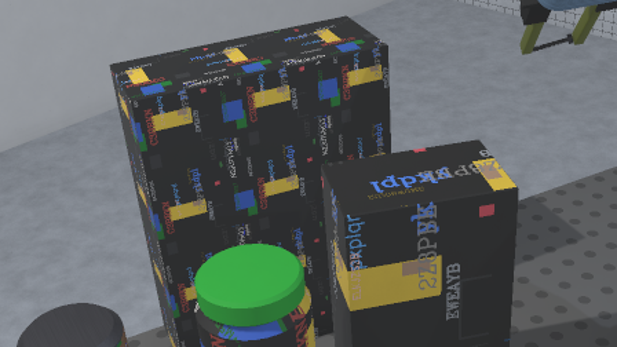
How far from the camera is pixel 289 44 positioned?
1.857 ft

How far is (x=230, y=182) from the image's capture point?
555mm

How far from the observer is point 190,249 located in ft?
1.853

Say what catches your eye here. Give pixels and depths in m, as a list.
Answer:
- box (247, 152): 0.550 m

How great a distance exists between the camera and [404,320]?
495mm
